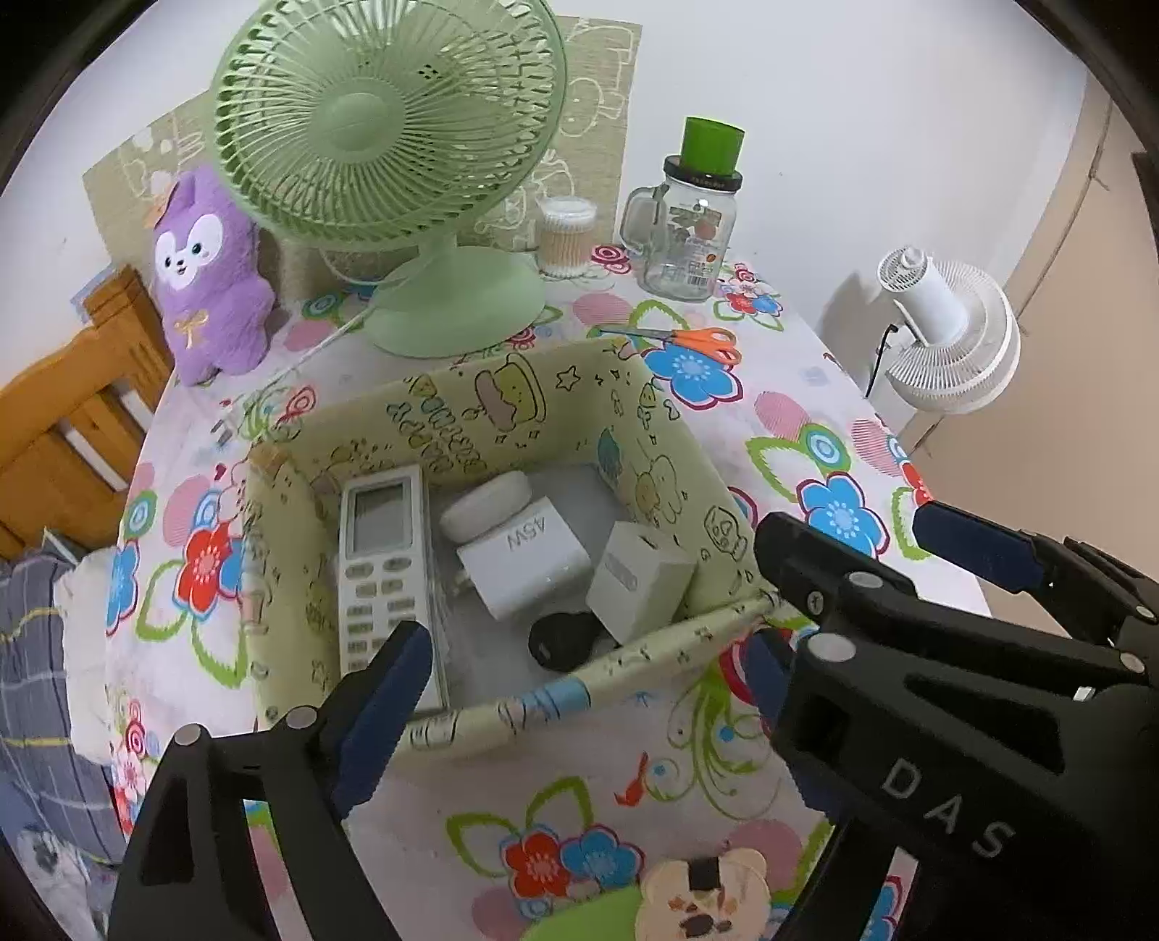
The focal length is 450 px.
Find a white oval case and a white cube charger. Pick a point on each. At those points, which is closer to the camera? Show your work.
White oval case: at (486, 504), depth: about 22.0 cm
White cube charger: at (642, 583), depth: about 19.1 cm
Depths: 19.1 < 22.0
Closer to the camera: white cube charger
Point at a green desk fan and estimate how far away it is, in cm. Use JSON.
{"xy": [392, 160], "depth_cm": 16.6}
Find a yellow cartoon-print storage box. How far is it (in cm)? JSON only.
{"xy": [464, 428], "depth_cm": 22.1}
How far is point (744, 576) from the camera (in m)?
0.165
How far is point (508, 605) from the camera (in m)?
0.207
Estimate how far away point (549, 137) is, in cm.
19.4
